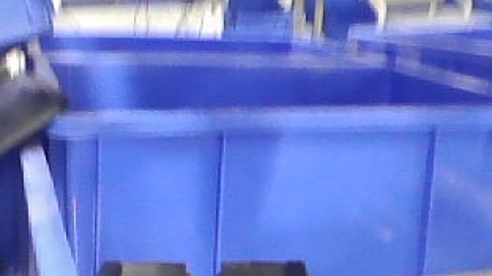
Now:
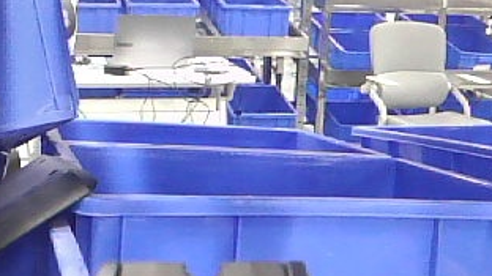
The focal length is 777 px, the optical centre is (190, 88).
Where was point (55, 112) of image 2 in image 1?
[29, 25]
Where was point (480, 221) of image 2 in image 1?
[479, 131]
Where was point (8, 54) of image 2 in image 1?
out of view
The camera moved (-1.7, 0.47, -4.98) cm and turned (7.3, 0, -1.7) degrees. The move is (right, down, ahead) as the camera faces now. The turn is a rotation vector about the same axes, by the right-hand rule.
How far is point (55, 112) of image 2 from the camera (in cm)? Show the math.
Match in image 1: (29, 25)
Lens distortion: small
With the camera's turn undone = (29, 25) rotated by (-7.3, 0, 1.7) degrees = (30, 119)
Parallax in x = 30 − 55 = -25 px
Pixels from centre = 30 − 190 = -160 px
Depth = (focal length × move right − pixels from centre × move ahead) ÷ parallax = (777 × (-1.7) − (-160) × (-4.98)) ÷ (-25) = (-1320.9 − 796.8) ÷ (-25) = -2117.7 ÷ (-25) = 84.7 cm
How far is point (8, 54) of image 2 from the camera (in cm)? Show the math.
Match in image 1: out of view, so can't triangulate
Depth by eye ≈ 83.1 cm
